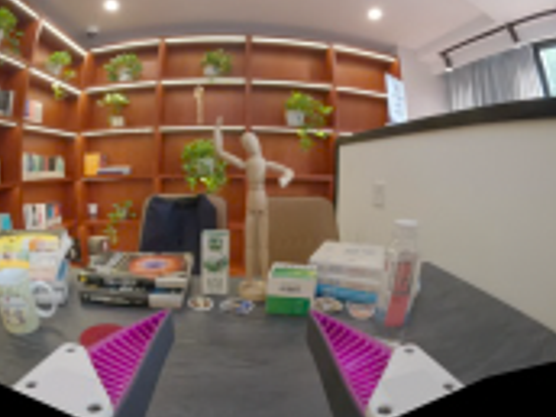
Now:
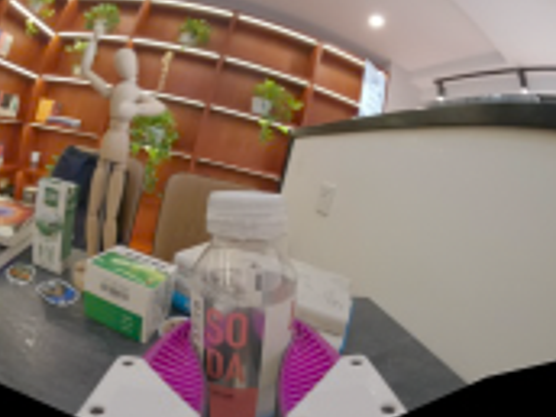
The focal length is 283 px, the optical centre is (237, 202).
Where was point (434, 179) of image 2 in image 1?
[455, 167]
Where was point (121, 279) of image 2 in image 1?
[293, 279]
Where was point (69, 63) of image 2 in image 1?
[105, 116]
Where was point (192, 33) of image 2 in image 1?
[214, 65]
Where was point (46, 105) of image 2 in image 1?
[92, 159]
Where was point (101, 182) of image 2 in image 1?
[253, 225]
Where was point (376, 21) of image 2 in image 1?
[374, 13]
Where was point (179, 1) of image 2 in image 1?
[193, 37]
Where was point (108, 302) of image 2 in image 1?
[285, 297]
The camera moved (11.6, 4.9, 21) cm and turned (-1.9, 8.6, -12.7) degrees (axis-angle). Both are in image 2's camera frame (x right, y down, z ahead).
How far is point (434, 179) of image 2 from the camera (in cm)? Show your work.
Same point in image 1: (455, 167)
Lens distortion: too large to triangulate
Estimated depth ≈ 43.7 cm
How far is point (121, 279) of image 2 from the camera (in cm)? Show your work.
Same point in image 1: (293, 279)
Lens distortion: too large to triangulate
Estimated depth ≈ 26.3 cm
